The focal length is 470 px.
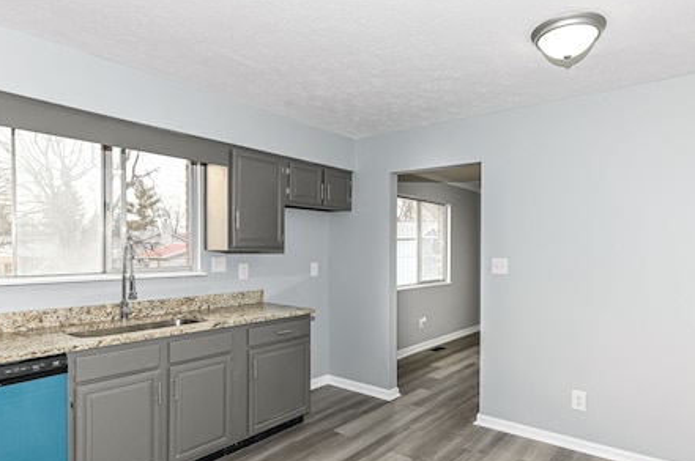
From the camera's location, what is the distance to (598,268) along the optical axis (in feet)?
9.92

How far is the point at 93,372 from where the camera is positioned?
8.10 feet

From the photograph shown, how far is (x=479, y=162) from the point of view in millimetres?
3699

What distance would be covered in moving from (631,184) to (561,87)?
0.78 metres

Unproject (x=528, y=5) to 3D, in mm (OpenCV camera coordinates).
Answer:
(811, -996, 2057)

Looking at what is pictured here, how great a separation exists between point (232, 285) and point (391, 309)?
4.66ft

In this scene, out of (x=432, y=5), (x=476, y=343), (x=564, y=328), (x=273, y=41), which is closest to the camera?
(x=432, y=5)

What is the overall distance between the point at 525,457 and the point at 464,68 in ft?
8.38

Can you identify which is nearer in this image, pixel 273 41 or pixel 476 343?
pixel 273 41

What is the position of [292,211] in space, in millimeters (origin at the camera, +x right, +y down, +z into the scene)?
(-494, -168, 4413)

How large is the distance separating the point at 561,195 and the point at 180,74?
267cm

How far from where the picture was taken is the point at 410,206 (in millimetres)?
6143

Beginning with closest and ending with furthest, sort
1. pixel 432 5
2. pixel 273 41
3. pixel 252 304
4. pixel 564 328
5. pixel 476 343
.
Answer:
1. pixel 432 5
2. pixel 273 41
3. pixel 564 328
4. pixel 252 304
5. pixel 476 343

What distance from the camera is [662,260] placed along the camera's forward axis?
9.07 ft

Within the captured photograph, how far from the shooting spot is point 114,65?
2.91 m

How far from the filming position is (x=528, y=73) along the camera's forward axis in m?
2.81

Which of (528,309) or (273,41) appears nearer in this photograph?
(273,41)

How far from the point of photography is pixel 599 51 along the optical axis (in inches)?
97.4

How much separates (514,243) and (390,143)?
150 cm

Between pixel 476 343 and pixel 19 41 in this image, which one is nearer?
pixel 19 41

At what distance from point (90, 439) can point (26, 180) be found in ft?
5.08

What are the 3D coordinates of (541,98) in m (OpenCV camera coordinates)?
(1.38, -0.93, 3.24)

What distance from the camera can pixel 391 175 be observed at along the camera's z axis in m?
4.29
